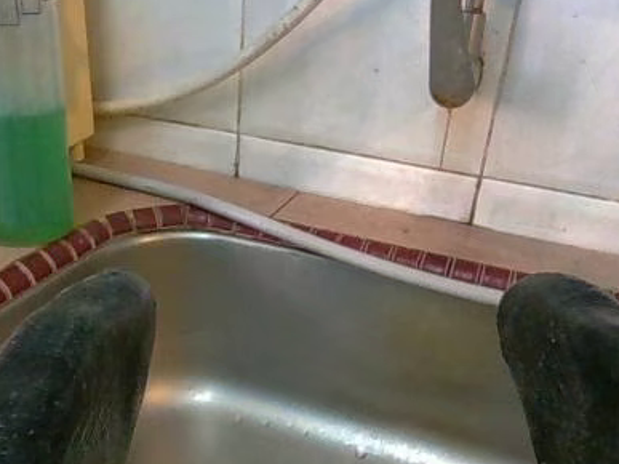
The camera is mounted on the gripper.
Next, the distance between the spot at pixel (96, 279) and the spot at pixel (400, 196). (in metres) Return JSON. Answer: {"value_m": 0.411}
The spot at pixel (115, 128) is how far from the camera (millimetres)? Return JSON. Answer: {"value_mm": 548}
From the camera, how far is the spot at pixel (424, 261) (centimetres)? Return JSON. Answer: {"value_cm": 42.1}
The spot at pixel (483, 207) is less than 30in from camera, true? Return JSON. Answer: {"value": true}
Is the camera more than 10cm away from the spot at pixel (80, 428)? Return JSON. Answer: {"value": false}
